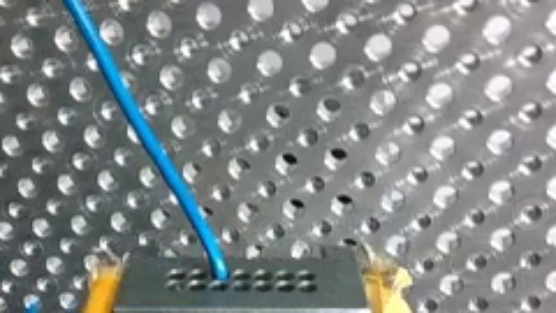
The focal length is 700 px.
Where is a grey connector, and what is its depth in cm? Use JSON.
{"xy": [237, 290], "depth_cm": 11.8}
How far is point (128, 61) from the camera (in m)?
0.275
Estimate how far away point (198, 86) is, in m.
0.273
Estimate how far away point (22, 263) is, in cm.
33.9
